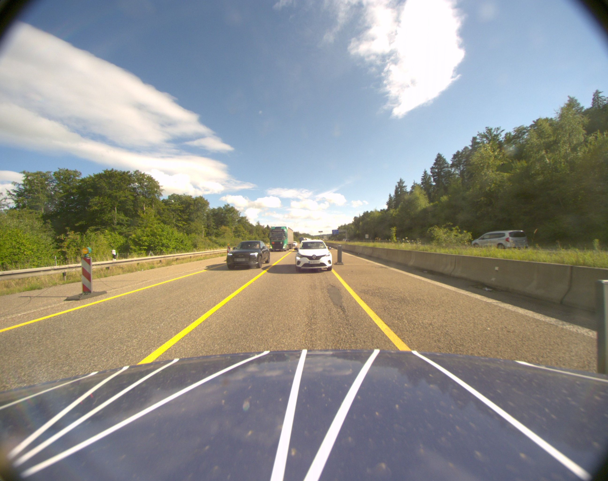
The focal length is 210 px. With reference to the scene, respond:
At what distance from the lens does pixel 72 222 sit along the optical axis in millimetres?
63405

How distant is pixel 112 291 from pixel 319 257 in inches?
323

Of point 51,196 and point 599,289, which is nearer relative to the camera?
point 599,289

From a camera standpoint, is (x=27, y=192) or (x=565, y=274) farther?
(x=27, y=192)

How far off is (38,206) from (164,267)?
7696 cm

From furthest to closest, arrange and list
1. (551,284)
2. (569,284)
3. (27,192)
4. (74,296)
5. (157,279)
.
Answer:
1. (27,192)
2. (157,279)
3. (74,296)
4. (551,284)
5. (569,284)

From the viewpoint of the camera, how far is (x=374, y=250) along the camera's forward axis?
59.1ft

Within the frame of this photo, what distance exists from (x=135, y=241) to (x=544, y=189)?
47564 mm

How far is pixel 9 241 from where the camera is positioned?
12446 mm

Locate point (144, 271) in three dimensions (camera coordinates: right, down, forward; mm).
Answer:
(-9523, 1696, 12649)

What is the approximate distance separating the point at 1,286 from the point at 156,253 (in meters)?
19.4

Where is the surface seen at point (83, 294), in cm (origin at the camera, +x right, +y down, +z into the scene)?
(-762, 177, 734)

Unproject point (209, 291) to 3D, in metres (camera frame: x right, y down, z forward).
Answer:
(-3.29, 1.68, 7.37)

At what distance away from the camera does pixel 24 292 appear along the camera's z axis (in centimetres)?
765

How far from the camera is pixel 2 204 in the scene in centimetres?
3555

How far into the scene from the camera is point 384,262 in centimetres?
1430

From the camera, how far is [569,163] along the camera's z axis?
2337 centimetres

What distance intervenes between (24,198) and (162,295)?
9416cm

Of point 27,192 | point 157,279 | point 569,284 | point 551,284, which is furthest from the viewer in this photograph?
point 27,192

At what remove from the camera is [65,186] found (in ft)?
207

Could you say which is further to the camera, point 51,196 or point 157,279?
point 51,196

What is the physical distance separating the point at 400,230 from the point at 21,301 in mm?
71945

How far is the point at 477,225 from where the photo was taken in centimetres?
3437
